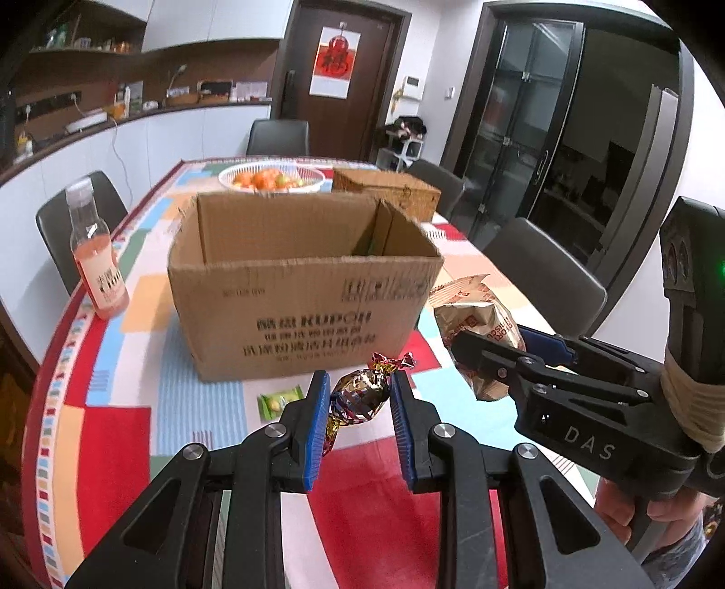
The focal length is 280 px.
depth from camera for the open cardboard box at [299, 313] Close to 9.0 in.
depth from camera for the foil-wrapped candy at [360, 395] Close to 4.5 in.
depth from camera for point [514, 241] Close to 26.4 in.
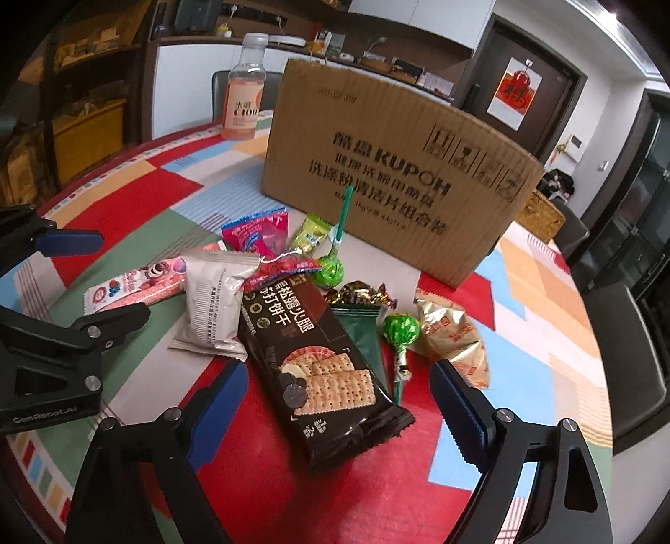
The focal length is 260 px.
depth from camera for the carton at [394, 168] Close to 7.4 in.
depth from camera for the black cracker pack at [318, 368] Close to 5.1 in.
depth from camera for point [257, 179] Close to 11.1 in.
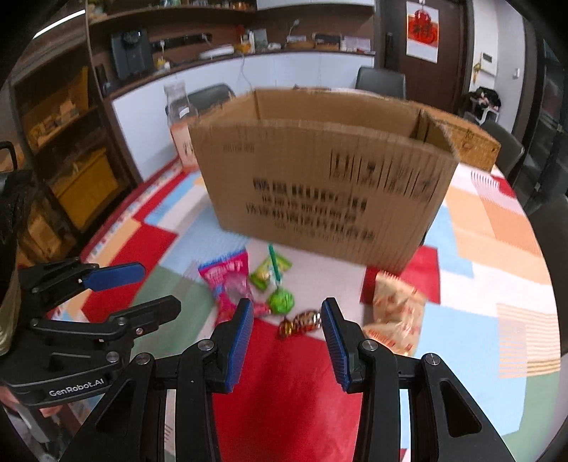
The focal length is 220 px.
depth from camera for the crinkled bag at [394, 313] Close to 6.4 in.
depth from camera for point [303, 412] Close to 5.7 in.
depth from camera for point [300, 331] Close to 7.4 in.
